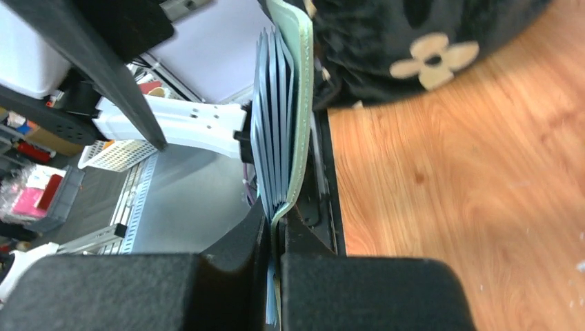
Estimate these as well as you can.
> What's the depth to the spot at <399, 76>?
44.1 cm.
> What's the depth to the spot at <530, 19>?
40.5 cm.
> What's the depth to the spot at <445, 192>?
36.5 cm.
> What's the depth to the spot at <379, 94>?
47.2 cm.
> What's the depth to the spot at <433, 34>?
37.1 cm.
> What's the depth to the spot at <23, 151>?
367.8 cm.
